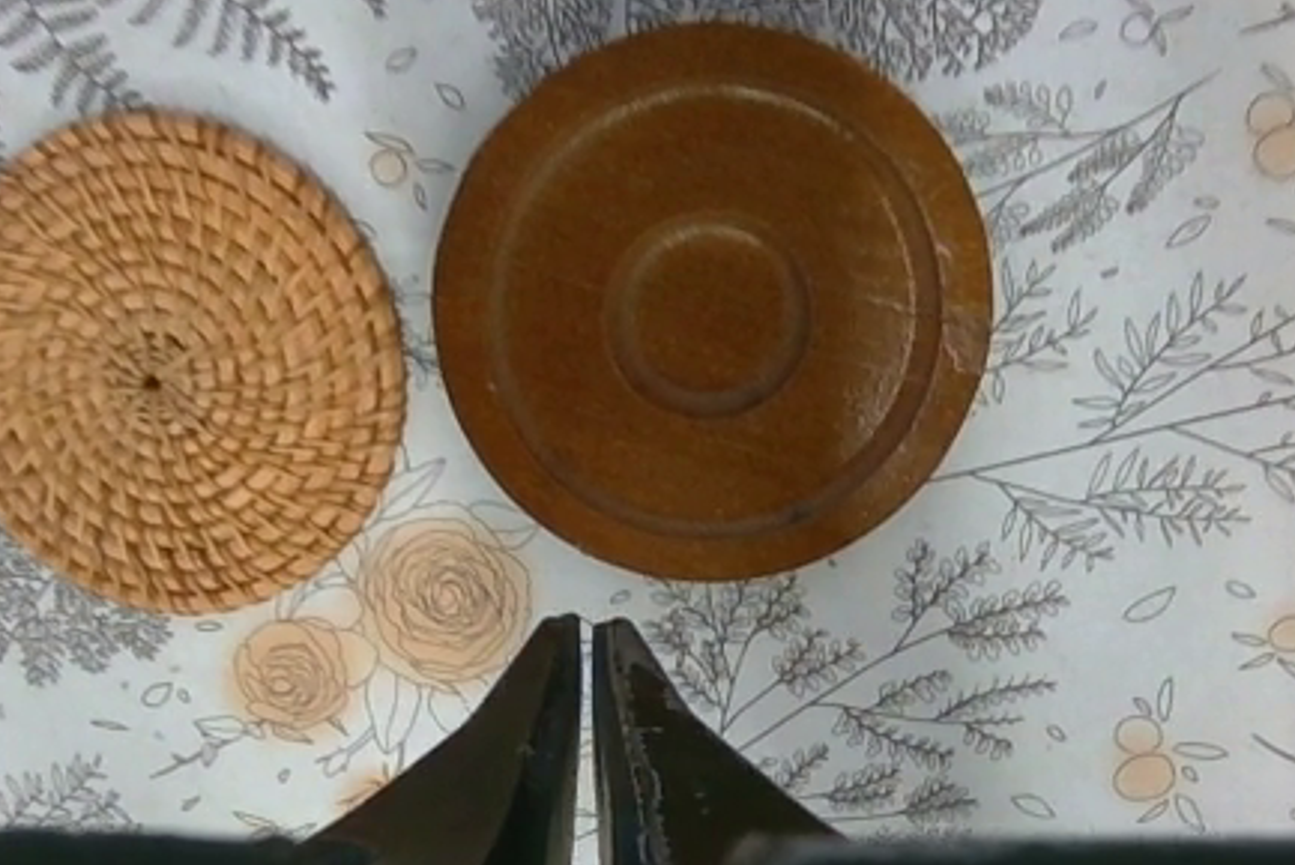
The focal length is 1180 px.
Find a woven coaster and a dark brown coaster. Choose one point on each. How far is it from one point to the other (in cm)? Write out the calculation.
Woven coaster: at (171, 375), depth ~ 24.8 cm
Dark brown coaster: at (716, 276), depth ~ 23.0 cm
Gap in the image plane ~ 11.5 cm
Depth gap = 24.8 - 23.0 = 1.8 cm
Distance = sqrt(gap in the image plane**2 + depth gap**2) = sqrt(11.5**2 + 1.8**2) = 11.6 cm
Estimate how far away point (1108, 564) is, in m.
0.243
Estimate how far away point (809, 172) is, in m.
0.222
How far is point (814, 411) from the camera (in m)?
0.233
